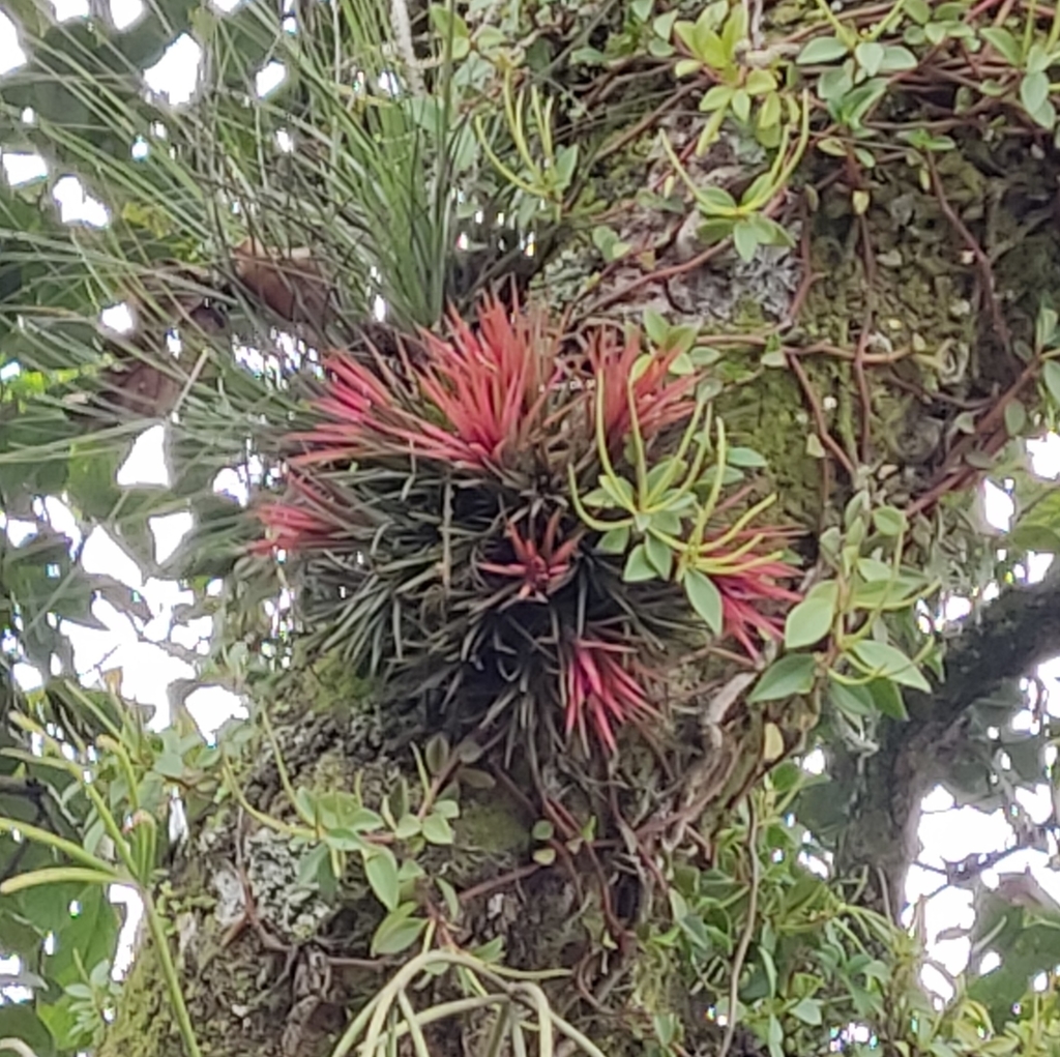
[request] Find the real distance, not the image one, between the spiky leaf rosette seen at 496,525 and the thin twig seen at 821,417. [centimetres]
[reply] ~14.9 cm
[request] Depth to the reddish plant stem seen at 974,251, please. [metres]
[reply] ~1.013 m
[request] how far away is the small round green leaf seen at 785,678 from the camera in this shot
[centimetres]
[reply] ~92.8 cm
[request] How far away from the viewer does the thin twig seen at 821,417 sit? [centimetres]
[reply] ~98.5 cm
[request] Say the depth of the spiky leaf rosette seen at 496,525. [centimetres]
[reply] ~91.0 cm
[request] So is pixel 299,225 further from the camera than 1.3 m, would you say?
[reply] Nope
